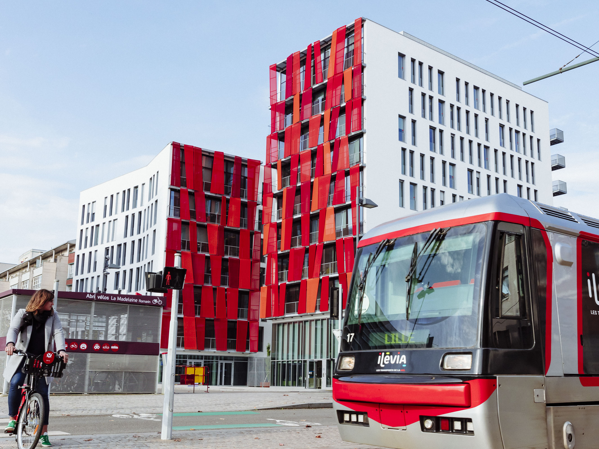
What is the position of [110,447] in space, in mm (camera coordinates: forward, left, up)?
(8790, 2398, -2835)

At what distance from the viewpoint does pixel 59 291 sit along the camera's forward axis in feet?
85.9

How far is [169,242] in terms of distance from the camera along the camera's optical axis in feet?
195

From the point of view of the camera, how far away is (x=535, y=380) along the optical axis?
23.0ft

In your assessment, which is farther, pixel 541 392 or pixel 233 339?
pixel 233 339

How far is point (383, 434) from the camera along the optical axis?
7.45 meters

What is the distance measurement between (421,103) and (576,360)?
48.7 metres

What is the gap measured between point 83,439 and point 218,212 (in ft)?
176

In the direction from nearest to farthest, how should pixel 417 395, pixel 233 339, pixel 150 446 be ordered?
1. pixel 417 395
2. pixel 150 446
3. pixel 233 339

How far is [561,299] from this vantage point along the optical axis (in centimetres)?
759

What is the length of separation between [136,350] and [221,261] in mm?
33826

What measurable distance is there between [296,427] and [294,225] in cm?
4360

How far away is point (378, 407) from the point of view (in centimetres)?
752

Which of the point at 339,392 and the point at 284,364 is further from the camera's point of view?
the point at 284,364

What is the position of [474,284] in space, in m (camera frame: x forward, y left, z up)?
(7.04, -1.81, -0.62)

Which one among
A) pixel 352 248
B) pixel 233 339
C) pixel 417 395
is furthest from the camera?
pixel 233 339

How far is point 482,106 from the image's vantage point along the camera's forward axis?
195 feet

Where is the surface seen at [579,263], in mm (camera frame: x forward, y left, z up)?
(7999, -3313, -466)

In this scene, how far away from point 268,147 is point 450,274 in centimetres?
5349

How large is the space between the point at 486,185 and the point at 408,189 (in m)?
9.48

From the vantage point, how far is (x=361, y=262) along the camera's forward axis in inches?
341

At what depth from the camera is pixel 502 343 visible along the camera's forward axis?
22.6ft

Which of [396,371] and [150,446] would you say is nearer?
[396,371]
